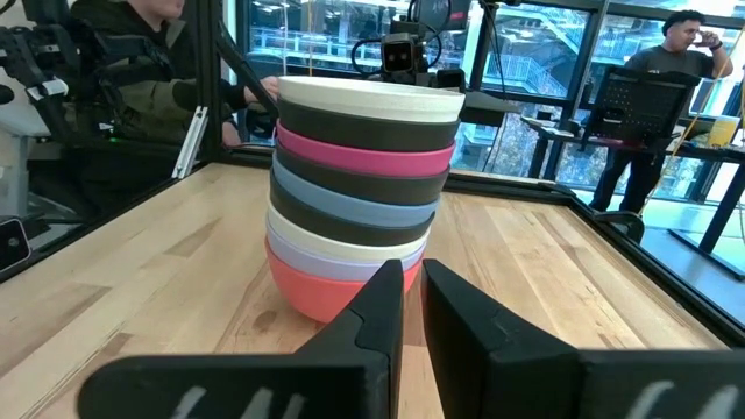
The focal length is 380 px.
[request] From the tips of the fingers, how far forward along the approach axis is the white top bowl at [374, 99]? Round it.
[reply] 16 cm
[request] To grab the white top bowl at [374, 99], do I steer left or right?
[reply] left
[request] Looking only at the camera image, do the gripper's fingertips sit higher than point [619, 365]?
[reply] yes
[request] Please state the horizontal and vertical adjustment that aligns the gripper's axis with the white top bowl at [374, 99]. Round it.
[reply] 1 cm to the left, 4 cm up
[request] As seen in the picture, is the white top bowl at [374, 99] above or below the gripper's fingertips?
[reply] above
